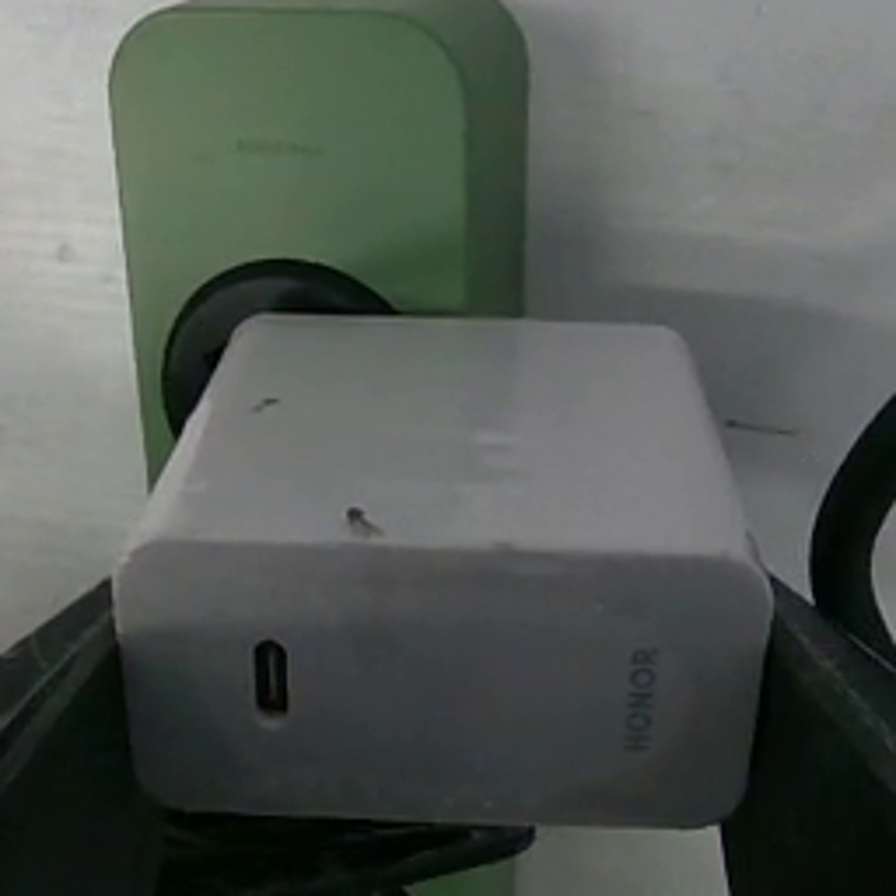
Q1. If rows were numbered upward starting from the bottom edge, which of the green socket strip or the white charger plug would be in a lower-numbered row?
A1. the white charger plug

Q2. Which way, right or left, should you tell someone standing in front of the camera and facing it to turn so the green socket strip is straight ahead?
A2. right

